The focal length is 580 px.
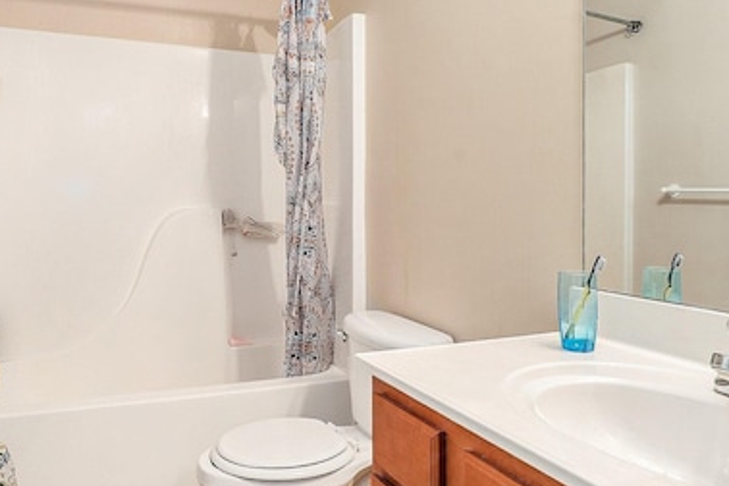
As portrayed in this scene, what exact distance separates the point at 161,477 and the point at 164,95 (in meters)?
1.71

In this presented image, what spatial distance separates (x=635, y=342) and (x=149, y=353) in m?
2.16

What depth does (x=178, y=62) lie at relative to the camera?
275 cm

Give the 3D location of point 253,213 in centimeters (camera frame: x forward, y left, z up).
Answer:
(294, 57, 16)

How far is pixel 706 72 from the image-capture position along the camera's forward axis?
1.10 m

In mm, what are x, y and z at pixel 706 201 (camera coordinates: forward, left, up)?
(1118, -634, 80)

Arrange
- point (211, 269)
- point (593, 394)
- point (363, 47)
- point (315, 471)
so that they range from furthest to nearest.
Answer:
point (211, 269), point (363, 47), point (315, 471), point (593, 394)

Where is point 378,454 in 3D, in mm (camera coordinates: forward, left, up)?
(1116, -24, -396)

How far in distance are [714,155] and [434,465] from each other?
2.47 ft

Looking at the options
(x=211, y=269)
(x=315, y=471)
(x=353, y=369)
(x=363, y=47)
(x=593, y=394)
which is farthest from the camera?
(x=211, y=269)

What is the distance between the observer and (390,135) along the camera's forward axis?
2127mm

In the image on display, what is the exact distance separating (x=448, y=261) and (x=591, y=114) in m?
0.66

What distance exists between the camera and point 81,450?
6.29 feet

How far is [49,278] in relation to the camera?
254 centimetres

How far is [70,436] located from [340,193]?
131 cm

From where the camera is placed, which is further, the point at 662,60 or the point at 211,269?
the point at 211,269

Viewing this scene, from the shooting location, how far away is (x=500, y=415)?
860mm

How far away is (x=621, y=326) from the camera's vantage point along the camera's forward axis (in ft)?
4.11

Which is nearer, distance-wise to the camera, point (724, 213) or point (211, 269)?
point (724, 213)

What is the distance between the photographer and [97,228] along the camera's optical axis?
2640 mm

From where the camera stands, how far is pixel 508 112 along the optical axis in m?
1.55

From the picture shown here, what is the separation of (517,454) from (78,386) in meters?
2.30

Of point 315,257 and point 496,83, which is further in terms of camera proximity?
point 315,257
